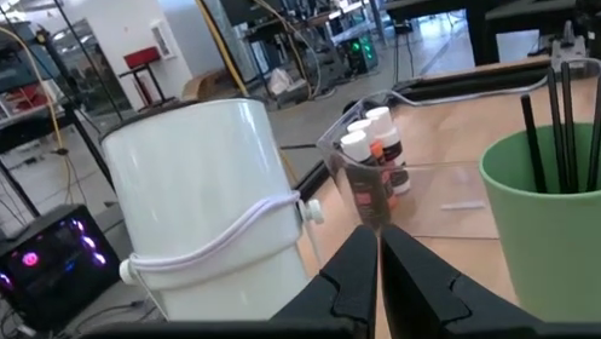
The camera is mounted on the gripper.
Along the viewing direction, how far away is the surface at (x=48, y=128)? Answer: 2.42 metres
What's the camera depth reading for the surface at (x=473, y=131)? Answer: 0.54 metres
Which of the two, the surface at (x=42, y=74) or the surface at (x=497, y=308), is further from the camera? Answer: the surface at (x=42, y=74)
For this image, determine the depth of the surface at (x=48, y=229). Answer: 2.13 metres
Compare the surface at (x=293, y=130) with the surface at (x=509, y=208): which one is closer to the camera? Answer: the surface at (x=509, y=208)
